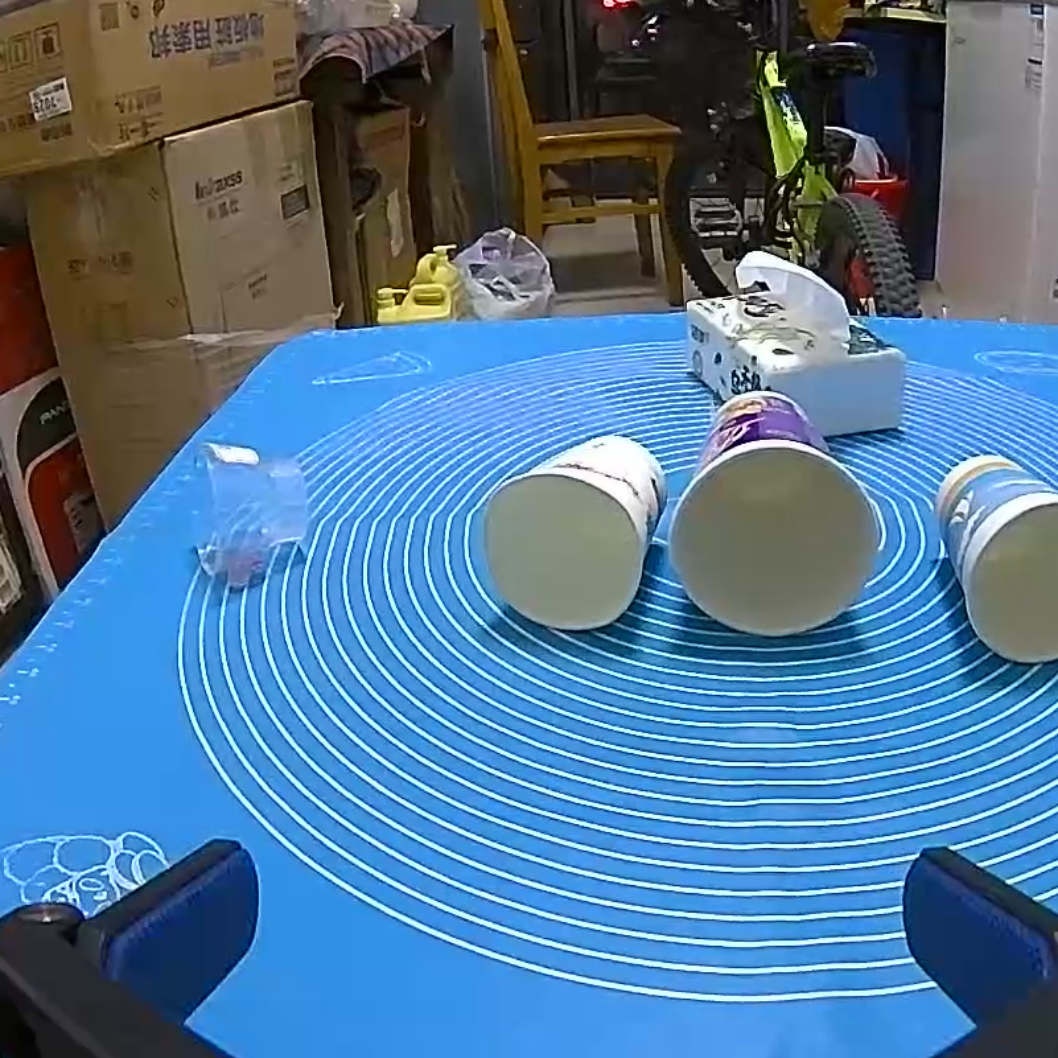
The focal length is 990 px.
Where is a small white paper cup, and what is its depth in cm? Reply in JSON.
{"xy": [571, 550], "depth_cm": 38.3}
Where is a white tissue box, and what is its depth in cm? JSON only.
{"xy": [795, 363], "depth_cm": 51.3}
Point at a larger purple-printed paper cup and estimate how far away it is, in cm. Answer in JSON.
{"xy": [774, 535], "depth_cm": 37.0}
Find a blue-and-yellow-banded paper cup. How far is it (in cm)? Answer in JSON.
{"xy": [1028, 558], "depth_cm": 34.6}
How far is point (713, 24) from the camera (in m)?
1.440
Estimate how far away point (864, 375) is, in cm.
52.4
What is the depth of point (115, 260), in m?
1.026
